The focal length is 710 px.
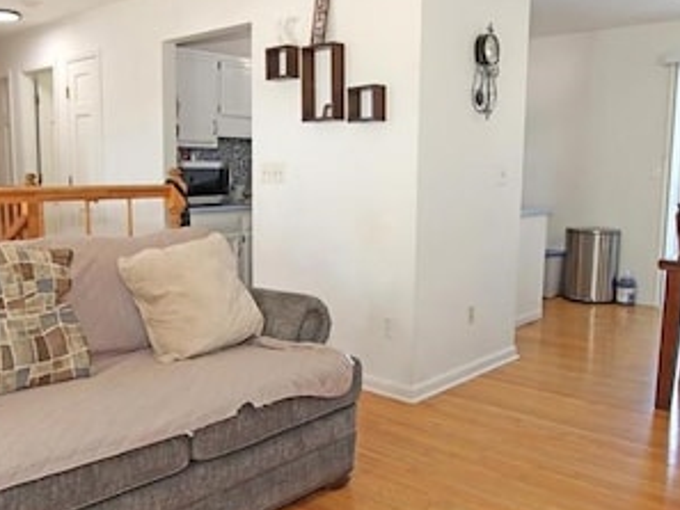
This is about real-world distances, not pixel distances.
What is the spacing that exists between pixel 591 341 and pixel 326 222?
2.25 meters

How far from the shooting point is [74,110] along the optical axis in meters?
5.72

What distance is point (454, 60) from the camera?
375 cm

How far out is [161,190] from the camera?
11.8ft

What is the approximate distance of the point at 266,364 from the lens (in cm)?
240

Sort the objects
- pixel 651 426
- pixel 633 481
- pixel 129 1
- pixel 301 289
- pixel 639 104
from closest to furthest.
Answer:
pixel 633 481
pixel 651 426
pixel 301 289
pixel 129 1
pixel 639 104

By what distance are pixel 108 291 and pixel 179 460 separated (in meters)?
0.81

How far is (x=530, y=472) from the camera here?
290 cm

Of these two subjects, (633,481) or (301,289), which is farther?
(301,289)

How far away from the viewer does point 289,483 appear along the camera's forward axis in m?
2.42

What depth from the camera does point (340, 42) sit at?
378 cm

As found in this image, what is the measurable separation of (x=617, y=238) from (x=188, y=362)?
503 centimetres

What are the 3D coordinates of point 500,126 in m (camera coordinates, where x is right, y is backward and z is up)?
(0.94, -4.27, 0.76)

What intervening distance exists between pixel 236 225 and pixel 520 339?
7.22 ft

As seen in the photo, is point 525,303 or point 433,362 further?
point 525,303

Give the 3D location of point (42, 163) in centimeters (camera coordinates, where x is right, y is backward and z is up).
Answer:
(-272, -636, 84)

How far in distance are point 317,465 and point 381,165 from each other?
5.63ft

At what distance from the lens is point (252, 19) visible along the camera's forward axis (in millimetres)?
4216

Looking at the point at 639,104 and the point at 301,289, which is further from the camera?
the point at 639,104

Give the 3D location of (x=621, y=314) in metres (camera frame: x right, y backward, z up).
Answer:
(2.31, -6.01, -0.49)

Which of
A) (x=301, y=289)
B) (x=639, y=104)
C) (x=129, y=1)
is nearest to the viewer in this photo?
(x=301, y=289)

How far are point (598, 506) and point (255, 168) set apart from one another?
2645mm

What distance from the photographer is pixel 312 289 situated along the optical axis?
412cm
